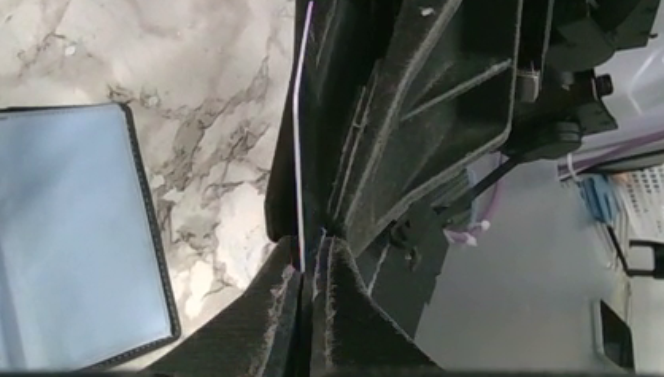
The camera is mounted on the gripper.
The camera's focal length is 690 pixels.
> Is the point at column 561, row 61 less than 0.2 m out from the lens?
nope
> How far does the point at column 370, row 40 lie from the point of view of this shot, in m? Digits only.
0.175
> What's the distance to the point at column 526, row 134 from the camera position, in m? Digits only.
0.444
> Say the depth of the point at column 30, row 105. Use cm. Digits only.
26.5
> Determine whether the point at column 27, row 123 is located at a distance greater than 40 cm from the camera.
nope
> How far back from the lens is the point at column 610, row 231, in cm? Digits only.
96.9
